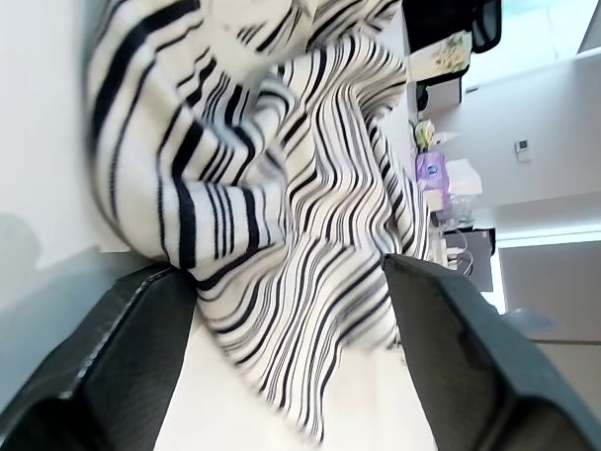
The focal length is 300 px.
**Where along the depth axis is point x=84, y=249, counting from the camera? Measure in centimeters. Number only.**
7.7

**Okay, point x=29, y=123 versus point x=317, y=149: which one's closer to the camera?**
point x=29, y=123

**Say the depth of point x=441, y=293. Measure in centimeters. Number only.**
6.7

